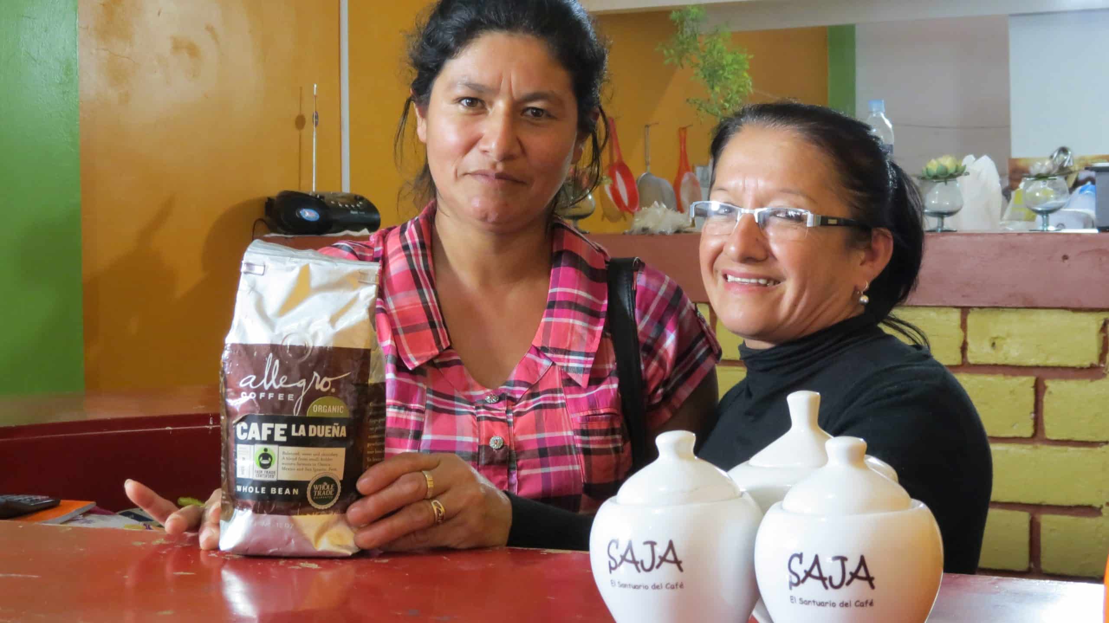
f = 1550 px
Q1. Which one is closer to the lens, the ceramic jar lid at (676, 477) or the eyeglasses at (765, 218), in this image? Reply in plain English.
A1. Looks like the ceramic jar lid.

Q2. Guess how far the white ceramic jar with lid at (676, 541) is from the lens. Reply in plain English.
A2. About 1.00 m from the camera.

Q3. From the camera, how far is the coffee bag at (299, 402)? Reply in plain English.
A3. 1.24 m or so.

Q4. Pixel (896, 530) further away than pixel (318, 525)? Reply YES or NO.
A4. NO.

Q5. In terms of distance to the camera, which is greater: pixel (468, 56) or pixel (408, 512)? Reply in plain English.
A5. I think pixel (468, 56).

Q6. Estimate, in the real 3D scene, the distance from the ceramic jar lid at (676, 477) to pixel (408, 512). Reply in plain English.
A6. Around 0.35 m.

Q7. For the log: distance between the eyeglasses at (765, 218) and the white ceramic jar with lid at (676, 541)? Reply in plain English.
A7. About 0.62 m, straight-line.

